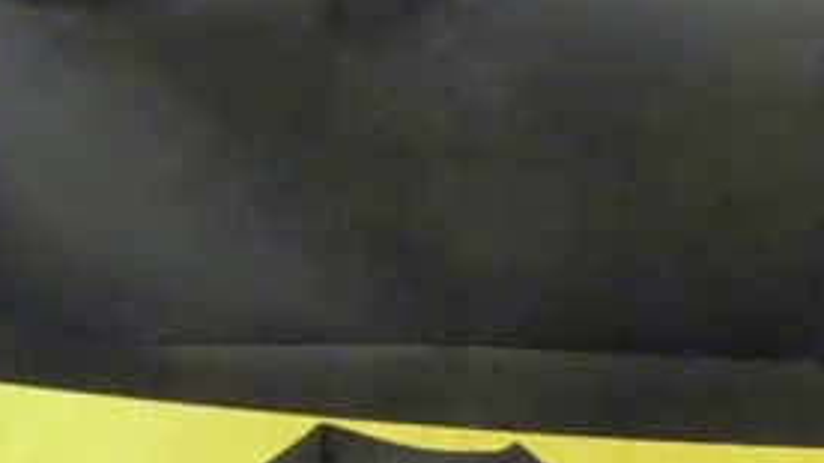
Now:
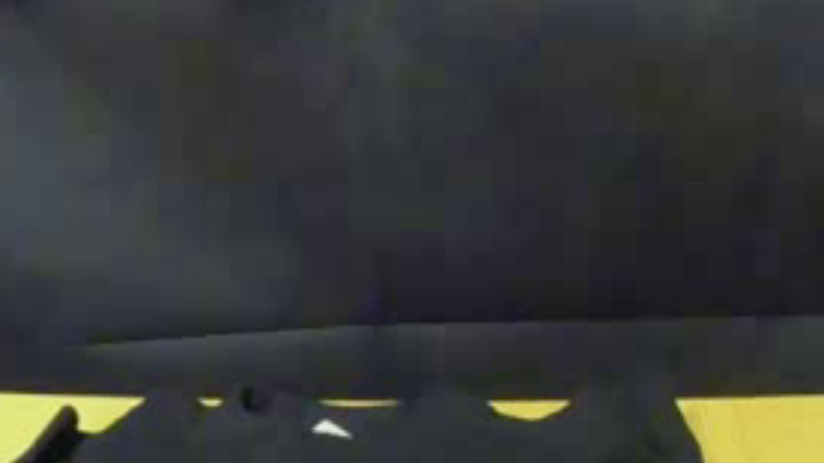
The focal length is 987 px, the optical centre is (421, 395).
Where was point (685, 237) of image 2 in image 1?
[760, 281]
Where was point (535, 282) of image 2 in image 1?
[610, 315]
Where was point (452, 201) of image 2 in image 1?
[536, 231]
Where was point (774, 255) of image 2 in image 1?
out of view
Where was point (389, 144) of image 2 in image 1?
[479, 172]
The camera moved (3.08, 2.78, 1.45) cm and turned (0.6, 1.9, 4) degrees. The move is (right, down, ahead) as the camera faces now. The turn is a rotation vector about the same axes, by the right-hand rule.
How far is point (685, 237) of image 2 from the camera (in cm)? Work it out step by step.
In image 1: (760, 281)
Lens distortion: too large to triangulate
Depth by eye ≈ 76.1 cm
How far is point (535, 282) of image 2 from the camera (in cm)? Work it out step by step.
In image 1: (610, 315)
Lens distortion: too large to triangulate
Depth by eye ≈ 80.2 cm
